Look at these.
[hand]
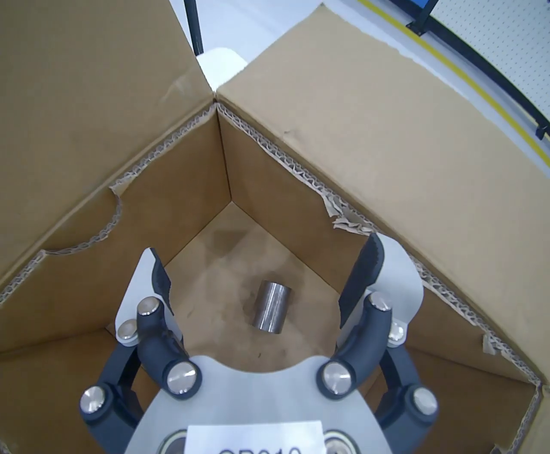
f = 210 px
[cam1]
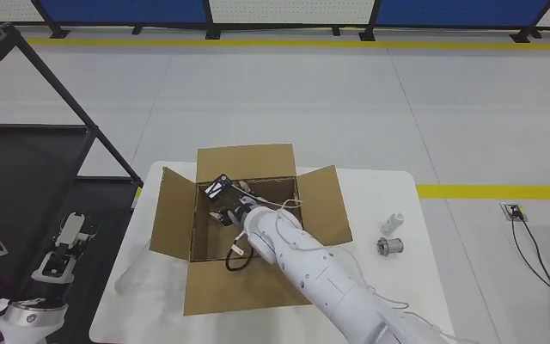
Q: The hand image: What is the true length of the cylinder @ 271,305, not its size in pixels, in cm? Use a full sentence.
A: From one end to the other, the cylinder @ 271,305 is roughly 5.0 centimeters.
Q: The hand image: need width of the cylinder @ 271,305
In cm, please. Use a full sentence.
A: Width-wise, the cylinder @ 271,305 comes in at 3.5 centimeters.
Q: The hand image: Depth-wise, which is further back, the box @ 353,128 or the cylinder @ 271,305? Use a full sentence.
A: In terms of distance to the camera, between the box @ 353,128 and the cylinder @ 271,305 the larger belongs to the cylinder.
